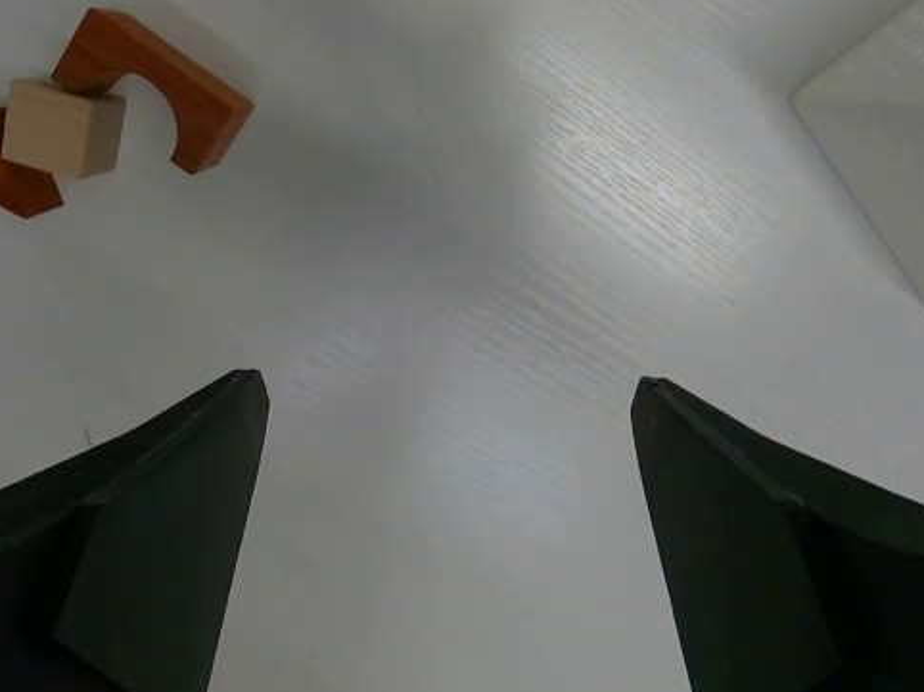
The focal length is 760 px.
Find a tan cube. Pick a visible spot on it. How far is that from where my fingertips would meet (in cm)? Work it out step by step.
Where the fingertips would meet: at (442, 395), depth: about 14.9 cm
Tan cube: at (62, 133), depth: about 26.8 cm
Ahead = object depth - fingertip depth = 26.8 - 14.9 = 11.9 cm
Right of the fingertips: about -13.9 cm
Down from the fingertips: about -7.6 cm
Total distance = sqrt(ahead^2 + right^2 + down^2) = sqrt(11.9^2 + (-13.9)^2 + (-7.6)^2) = 19.8 cm
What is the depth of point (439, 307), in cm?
31.6
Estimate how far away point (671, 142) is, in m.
0.296
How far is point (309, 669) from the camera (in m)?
0.369
